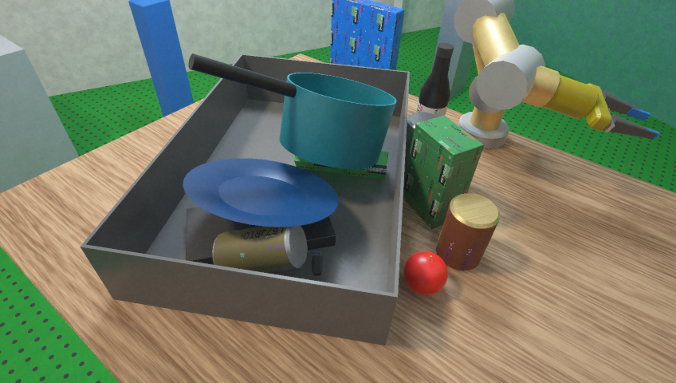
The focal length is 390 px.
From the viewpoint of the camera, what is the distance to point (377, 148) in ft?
2.279

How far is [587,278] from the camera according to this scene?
0.632 m

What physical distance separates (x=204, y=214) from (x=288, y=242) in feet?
0.729

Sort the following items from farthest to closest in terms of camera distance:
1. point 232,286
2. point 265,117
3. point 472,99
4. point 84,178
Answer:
point 265,117, point 472,99, point 84,178, point 232,286

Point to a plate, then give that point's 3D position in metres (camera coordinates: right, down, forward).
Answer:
(261, 192), at (-0.123, 0.002, 0.622)

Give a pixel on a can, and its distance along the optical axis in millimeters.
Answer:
(467, 230), 570 millimeters

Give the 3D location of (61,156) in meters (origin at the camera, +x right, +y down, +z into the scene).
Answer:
(-1.415, -0.178, 2.001)

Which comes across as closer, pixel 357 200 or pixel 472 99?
pixel 357 200

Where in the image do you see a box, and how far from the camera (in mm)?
(439, 167), 626 mm

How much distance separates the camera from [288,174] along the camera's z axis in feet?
2.280

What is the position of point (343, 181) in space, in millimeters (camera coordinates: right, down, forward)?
(12, -20, 782)

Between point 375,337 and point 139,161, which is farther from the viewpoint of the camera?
point 139,161

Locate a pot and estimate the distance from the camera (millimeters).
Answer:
(319, 115), 629 millimeters

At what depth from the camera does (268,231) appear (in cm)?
53.3

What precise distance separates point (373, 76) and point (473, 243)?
492 millimetres

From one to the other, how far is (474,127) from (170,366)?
75.1cm

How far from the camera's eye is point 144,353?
517 mm

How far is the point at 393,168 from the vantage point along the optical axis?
81.8 centimetres

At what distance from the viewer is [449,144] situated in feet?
1.989

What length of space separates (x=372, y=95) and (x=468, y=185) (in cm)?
26.3

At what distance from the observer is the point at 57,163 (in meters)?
2.001
